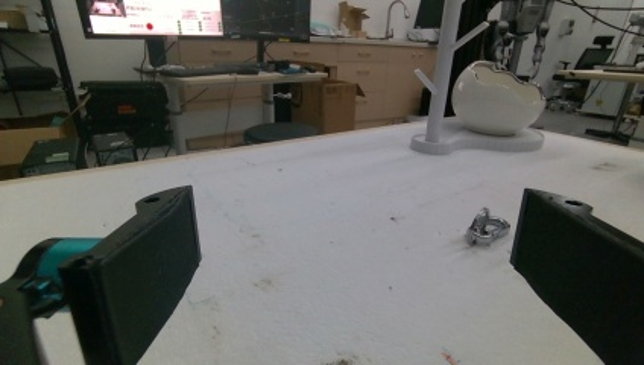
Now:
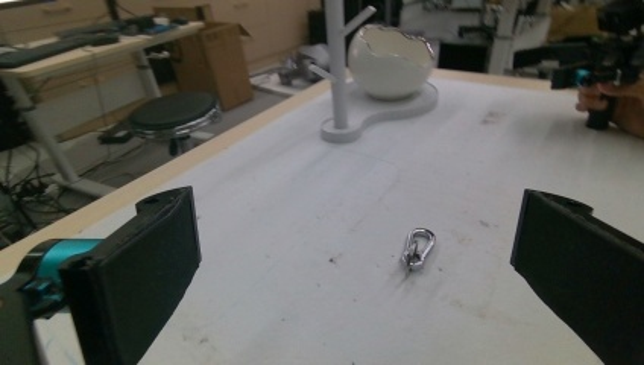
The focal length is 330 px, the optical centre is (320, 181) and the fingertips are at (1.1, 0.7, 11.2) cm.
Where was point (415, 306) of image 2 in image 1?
[472, 268]
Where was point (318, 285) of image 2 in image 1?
[373, 230]
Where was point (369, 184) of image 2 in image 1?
[448, 183]
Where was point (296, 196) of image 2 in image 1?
[373, 175]
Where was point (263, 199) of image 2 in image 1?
[341, 171]
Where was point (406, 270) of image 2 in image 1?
[470, 242]
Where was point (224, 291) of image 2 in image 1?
[285, 213]
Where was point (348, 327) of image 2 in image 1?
[394, 262]
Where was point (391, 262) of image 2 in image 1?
[454, 233]
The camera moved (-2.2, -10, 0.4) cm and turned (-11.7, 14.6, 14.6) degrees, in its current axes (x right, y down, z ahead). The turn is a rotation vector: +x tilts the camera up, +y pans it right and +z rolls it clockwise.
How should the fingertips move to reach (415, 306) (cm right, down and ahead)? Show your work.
Match in image 1: (472, 268)
Lens distortion: small
With the camera's turn undone = (472, 268) rotated by (11.7, -14.6, -14.6) degrees = (384, 168)
Shift in y = 168 - 306 = -138 px
Pixels from centre = 168 - 181 = -13 px
Depth = (focal length * move down - pixels from centre * move ahead) / shift = (330 * (-10) - (-13) * 0.4) / (-138) = (-3300 - (-5.2)) / (-138) = -3294.8 / (-138) = 23.9 cm
Right of the camera = (x - centre x) * depth / focal length = (415 - 320) * 23.9 / 330 = 6.9 cm
Down from the camera = (y - centre y) * depth / focal length = (306 - 181) * 23.9 / 330 = 9.1 cm
From the fingertips = (right, down, depth) - fingertips = (6.9, 9.1, 23.9) - (1.1, 0.7, 11.2) = (5.8, 8.4, 12.7) cm
Between the fingers? no
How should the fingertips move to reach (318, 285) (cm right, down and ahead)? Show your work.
Match in image 1: (373, 230)
Lens distortion: small
With the camera's turn undone = (373, 230) rotated by (11.7, -14.6, -14.6) degrees = (291, 158)
Shift in y = 158 - 285 = -127 px
Pixels from centre = 158 - 181 = -23 px
Depth = (focal length * move down - pixels from centre * move ahead) / shift = (330 * (-10) - (-23) * 0.4) / (-127) = (-3300 - (-9.2)) / (-127) = -3290.8 / (-127) = 25.9 cm
Right of the camera = (x - centre x) * depth / focal length = (318 - 320) * 25.9 / 330 = -0.2 cm
Down from the camera = (y - centre y) * depth / focal length = (285 - 181) * 25.9 / 330 = 8.2 cm
From the fingertips = (right, down, depth) - fingertips = (-0.2, 8.2, 25.9) - (1.1, 0.7, 11.2) = (-1.3, 7.5, 14.7) cm
Between the fingers? no
